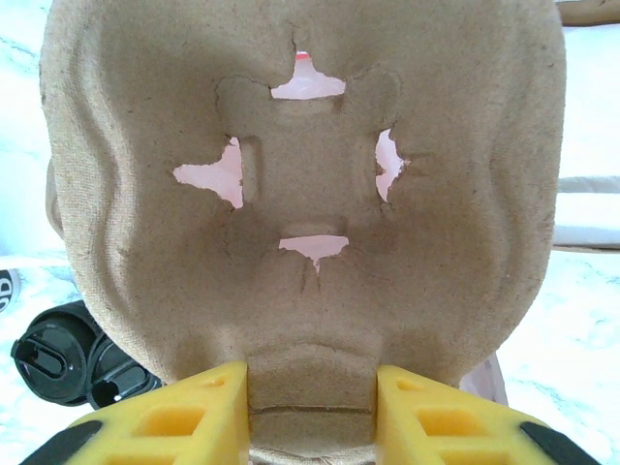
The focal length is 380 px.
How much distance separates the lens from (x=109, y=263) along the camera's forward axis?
82 millimetres

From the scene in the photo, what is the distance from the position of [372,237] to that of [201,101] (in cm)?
5.5

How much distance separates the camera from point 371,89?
0.090 meters

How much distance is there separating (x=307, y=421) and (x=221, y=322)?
3.0 cm

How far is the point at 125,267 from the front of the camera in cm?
8.3

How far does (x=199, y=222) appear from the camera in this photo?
96 millimetres

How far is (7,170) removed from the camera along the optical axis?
425 millimetres

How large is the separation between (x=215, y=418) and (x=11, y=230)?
48.2 cm

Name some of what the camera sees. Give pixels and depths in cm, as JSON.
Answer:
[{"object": "pulp cup carrier", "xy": [305, 194], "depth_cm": 10.3}]

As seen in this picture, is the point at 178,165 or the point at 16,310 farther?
the point at 16,310

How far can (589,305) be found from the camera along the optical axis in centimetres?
37.1

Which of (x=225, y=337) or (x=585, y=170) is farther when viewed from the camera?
(x=585, y=170)

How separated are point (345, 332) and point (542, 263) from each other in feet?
0.145

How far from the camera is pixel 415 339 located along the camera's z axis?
8.7cm

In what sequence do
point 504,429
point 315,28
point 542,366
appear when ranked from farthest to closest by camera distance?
point 542,366, point 315,28, point 504,429

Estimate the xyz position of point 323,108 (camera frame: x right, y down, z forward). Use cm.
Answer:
(0.3, -3.3, 9.8)

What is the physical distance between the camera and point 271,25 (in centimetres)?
8.1

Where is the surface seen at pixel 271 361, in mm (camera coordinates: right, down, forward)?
(-8, 28, 85)
